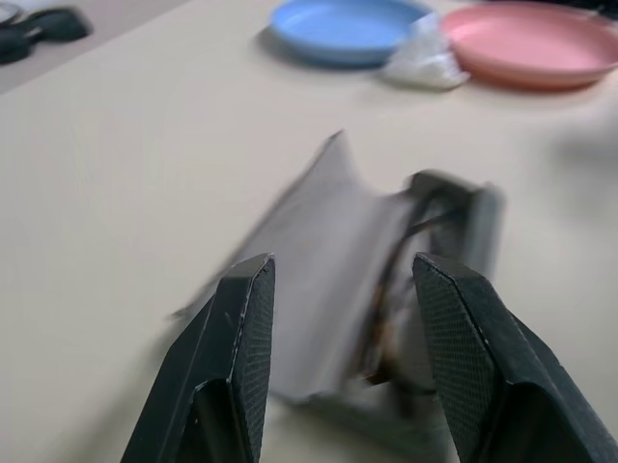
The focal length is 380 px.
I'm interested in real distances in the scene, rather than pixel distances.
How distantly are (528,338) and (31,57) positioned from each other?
0.591 metres

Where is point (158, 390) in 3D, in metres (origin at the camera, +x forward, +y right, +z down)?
(0.061, -0.024, 0.025)

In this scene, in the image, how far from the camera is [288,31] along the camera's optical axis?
1.504ft

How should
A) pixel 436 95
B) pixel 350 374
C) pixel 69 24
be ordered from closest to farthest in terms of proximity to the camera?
pixel 350 374 < pixel 436 95 < pixel 69 24

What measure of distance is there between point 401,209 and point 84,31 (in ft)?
1.615

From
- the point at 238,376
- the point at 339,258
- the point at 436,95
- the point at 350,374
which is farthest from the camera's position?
the point at 436,95

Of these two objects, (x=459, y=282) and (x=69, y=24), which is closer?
(x=459, y=282)

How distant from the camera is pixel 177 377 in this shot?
0.062 meters

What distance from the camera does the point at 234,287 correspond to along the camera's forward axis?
0.250ft

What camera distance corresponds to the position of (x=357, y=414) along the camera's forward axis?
142 millimetres

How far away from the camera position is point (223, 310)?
0.071 metres

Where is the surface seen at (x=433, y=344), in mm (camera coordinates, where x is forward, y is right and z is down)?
(88, 29, 26)

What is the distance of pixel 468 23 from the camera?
1.559 ft

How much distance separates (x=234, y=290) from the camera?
2.98 inches

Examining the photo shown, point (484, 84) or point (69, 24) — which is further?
point (69, 24)

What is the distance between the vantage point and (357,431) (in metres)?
0.147

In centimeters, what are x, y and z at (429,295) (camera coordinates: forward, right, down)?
(9.1, 2.9, 1.5)

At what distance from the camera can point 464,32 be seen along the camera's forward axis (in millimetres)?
463

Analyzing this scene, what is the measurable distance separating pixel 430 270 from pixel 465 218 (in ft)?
0.433

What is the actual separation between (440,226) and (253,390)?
176 millimetres

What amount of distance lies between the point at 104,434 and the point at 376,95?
32.9 centimetres

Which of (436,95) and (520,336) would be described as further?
(436,95)

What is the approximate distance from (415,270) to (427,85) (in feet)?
1.014
